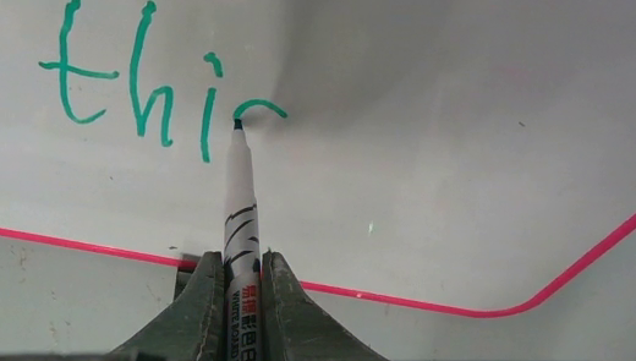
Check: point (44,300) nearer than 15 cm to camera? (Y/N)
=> N
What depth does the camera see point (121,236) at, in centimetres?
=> about 23.5 cm
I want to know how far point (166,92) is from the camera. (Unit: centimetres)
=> about 17.0 cm
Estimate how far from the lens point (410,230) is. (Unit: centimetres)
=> about 22.3 cm
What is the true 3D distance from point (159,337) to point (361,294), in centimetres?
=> about 19.0 cm
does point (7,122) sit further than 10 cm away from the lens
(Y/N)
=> Y
